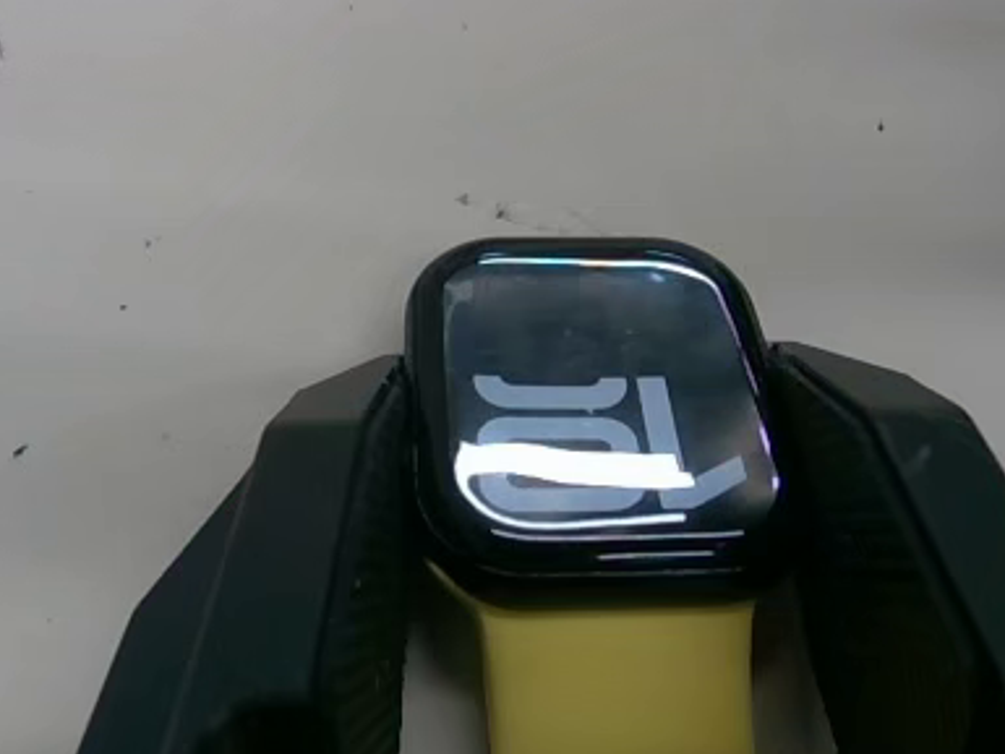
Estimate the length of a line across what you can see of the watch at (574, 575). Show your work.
Real span ≈ 2.7 cm
Edges: (439, 575), (776, 575)
Span in the image = 776 − 439 = 337 px
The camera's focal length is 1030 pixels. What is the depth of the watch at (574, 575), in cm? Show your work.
Distance from the camera = focal length × real span / span in the image = 1030 × 2.7 / 337 = 8.3 cm
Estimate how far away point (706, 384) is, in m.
0.093
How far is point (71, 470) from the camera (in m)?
0.099
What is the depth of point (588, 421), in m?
0.090
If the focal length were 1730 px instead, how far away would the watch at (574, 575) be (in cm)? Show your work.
Distance from the camera = focal length × real span / span in the image = 1730 × 2.7 / 337 = 13.9 cm
